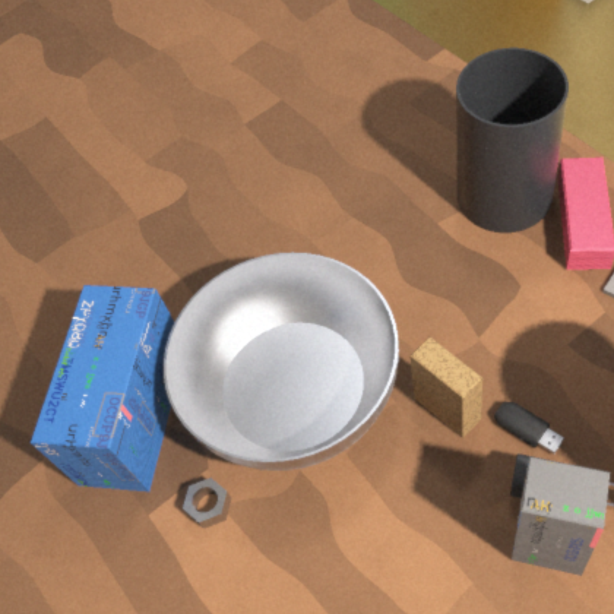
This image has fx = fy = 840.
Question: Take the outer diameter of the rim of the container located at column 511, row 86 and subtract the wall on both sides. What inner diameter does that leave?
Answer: Around 70 millimetres.

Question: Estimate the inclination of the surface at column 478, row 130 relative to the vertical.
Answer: Around 0 deg.

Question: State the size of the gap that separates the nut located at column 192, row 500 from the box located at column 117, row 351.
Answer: Around 30 millimetres.

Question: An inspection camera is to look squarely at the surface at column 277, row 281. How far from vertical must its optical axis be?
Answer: Around 67 deg.

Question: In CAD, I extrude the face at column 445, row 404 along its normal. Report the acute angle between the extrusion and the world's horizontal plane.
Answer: Around 0 deg.

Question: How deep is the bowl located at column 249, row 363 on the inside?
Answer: Around 49 millimetres.

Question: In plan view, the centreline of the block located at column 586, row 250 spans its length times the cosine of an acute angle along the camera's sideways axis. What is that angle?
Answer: Around 85 deg.

